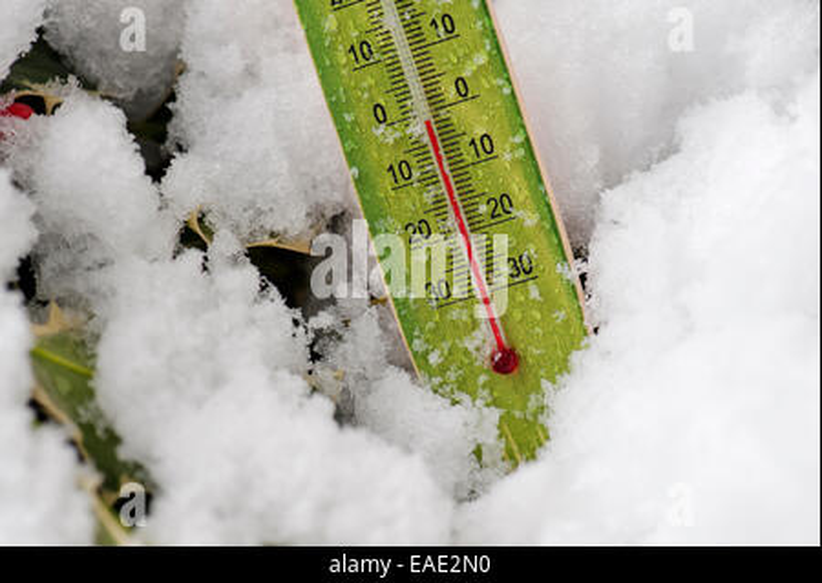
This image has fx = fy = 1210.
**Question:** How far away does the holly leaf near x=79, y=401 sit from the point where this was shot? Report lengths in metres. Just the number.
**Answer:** 0.250

